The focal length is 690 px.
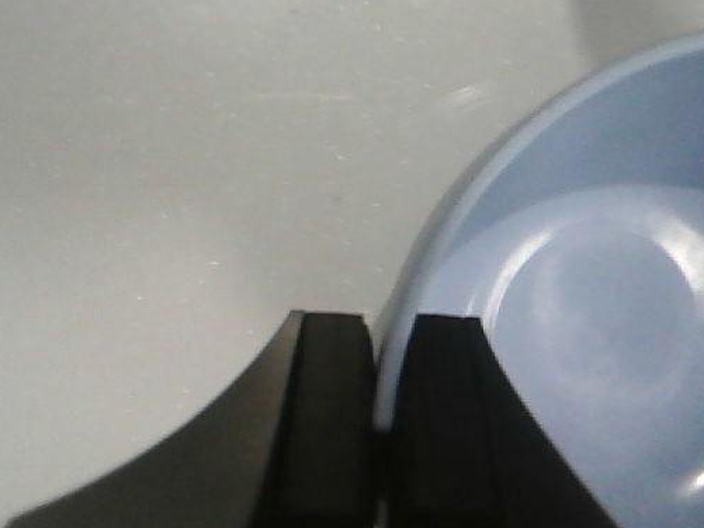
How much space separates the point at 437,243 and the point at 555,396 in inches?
1.78

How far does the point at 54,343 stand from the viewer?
18.3 cm

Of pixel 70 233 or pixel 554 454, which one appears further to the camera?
pixel 70 233

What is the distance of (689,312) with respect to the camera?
0.16 m

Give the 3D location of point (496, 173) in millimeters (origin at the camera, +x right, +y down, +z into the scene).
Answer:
(32, -20, 150)

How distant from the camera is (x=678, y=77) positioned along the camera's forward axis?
13.3cm

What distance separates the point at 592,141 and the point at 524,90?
0.113 ft

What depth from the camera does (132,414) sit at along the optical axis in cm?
18.8

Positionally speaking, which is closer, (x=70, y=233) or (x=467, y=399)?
(x=467, y=399)

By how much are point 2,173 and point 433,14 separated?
11.4 centimetres

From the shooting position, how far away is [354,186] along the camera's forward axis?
0.18 m

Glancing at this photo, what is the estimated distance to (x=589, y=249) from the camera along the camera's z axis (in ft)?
0.53

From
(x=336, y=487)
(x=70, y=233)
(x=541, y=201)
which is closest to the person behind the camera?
(x=336, y=487)

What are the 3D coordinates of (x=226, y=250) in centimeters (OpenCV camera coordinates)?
(-3.2, -0.4, 18.1)

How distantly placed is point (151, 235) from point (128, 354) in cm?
3.2

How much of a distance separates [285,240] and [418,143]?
0.04 m

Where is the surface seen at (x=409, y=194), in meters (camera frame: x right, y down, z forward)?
(0.015, -0.018, 0.177)

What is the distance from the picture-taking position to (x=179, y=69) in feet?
0.56

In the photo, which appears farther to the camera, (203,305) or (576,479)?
(203,305)

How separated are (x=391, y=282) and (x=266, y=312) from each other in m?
0.03

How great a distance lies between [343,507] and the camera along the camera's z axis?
0.07 meters

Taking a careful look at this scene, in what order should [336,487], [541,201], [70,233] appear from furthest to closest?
[70,233]
[541,201]
[336,487]

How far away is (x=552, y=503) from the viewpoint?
0.244 ft
